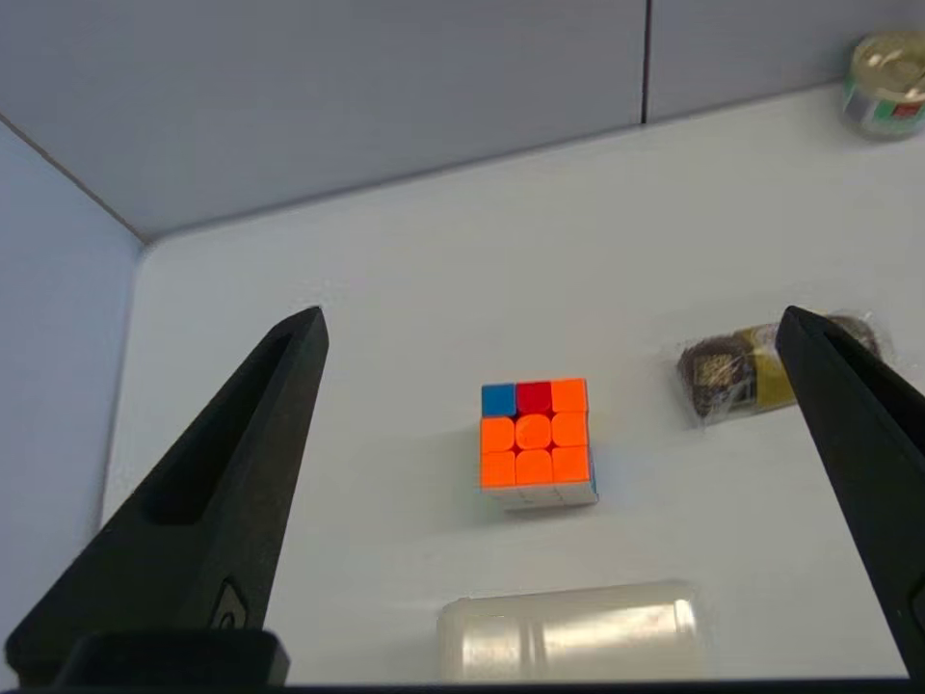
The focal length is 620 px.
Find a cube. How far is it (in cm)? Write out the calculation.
Position in the image: (536, 464)
Endpoints: (531, 382), (540, 506)
Span in the image = √((540 − 531)² + (506 − 382)²) = 124 px
Physical span ≈ 6.7 cm
Depth = focal length × physical span ÷ span in the image = 620 × 6.7 ÷ 124 = 33.5 cm
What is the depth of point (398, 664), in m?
0.332
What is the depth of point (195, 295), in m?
0.464
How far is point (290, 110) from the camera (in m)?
0.410
